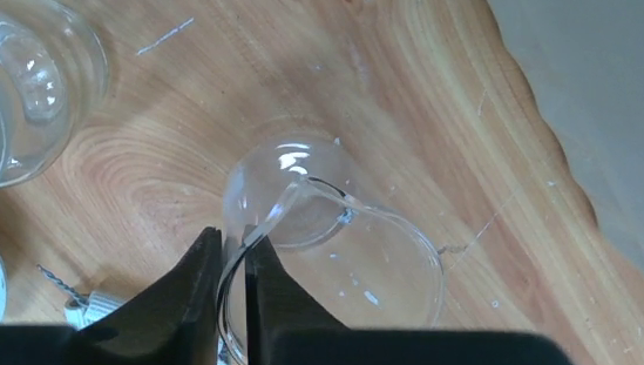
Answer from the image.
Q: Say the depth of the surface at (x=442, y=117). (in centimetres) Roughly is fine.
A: 19 cm
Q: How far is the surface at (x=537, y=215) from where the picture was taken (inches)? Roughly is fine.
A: 9 in
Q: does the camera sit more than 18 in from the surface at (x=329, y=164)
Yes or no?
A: no
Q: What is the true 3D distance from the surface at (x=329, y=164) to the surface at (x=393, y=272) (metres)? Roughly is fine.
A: 0.05 m
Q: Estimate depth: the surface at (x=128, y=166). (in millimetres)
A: 173 mm
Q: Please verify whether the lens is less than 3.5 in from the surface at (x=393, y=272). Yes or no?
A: no
